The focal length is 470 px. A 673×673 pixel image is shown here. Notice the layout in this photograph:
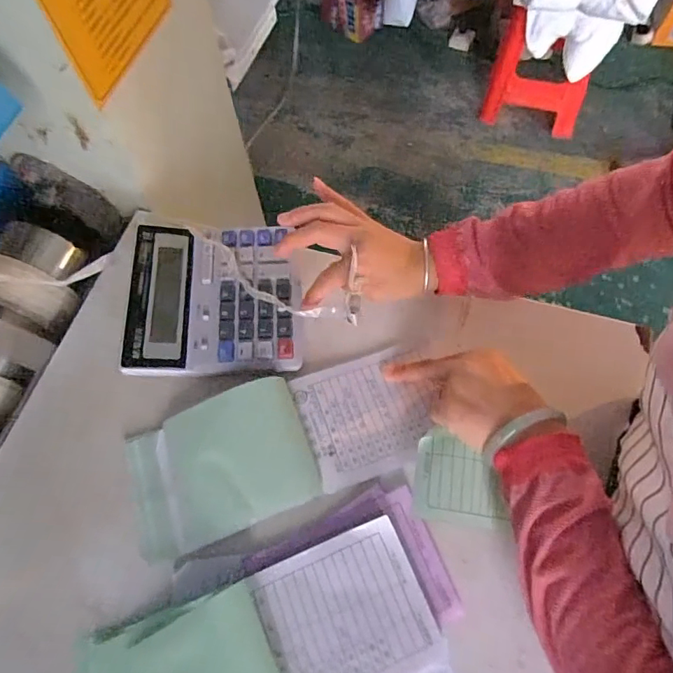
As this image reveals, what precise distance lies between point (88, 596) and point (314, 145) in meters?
1.646

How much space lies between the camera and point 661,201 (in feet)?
1.164

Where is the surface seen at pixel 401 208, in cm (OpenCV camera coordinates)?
(22.5, -44.1, 161.3)

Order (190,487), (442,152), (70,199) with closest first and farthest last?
(190,487) < (70,199) < (442,152)

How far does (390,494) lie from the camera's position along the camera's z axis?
0.396 metres

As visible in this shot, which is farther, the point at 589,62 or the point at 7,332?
the point at 589,62

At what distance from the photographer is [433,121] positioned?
69.37 inches

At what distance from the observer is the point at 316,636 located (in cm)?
34.9

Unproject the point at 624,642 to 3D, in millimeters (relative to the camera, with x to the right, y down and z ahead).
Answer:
(163, 173, 266)

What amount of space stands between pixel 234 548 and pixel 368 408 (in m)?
0.162

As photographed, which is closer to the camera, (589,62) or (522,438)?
(522,438)

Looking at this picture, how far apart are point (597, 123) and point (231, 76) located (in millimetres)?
1458

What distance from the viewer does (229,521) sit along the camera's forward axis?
367 millimetres

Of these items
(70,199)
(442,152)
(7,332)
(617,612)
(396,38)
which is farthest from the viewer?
(396,38)

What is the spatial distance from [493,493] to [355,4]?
2.079 meters

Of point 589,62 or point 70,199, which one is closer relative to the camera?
point 70,199

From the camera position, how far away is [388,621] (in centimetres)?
35.0

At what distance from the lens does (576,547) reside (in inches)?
11.53

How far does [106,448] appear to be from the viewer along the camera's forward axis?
1.342ft

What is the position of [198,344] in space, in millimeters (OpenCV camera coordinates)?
(-127, 7, 433)

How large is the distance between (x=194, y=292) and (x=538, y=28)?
1531 millimetres

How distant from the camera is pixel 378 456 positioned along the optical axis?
0.409 meters

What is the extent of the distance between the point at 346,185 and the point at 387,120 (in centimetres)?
34.8
